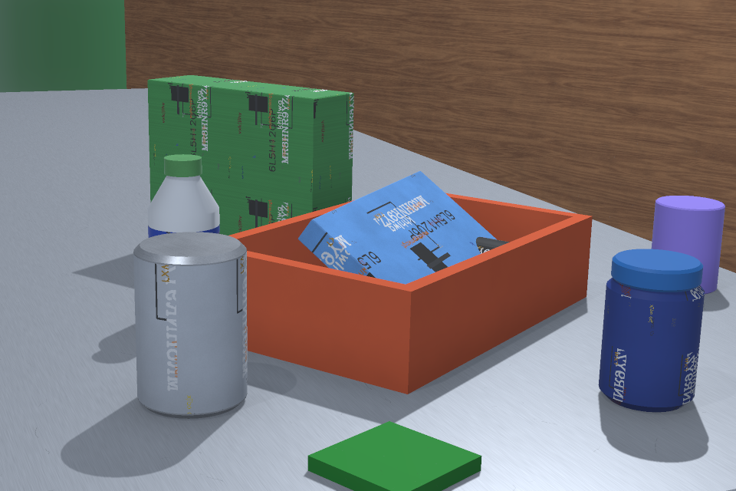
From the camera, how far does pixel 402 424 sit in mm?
765

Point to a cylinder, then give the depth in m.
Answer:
(691, 232), 1.055 m

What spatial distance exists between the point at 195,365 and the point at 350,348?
0.427 feet

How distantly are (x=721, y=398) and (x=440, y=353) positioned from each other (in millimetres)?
200

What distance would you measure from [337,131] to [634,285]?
0.382 metres

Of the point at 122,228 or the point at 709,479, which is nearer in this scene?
the point at 709,479

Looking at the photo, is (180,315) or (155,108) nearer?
(180,315)

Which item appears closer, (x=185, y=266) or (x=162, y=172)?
(x=185, y=266)

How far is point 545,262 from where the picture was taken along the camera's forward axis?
97.1 centimetres

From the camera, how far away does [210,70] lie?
585.5 cm

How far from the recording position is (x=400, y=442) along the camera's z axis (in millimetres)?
714

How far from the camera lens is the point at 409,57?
5.041 metres

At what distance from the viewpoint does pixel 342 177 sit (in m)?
1.090

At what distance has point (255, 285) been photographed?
2.881ft

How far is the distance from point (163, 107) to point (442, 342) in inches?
17.36

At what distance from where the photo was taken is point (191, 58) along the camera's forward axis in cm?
593.1

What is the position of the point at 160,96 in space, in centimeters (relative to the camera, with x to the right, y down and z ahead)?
(-20.3, -14.6, 114.2)

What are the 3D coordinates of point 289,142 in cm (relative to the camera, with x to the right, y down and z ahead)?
(-7.1, -9.4, 106.0)
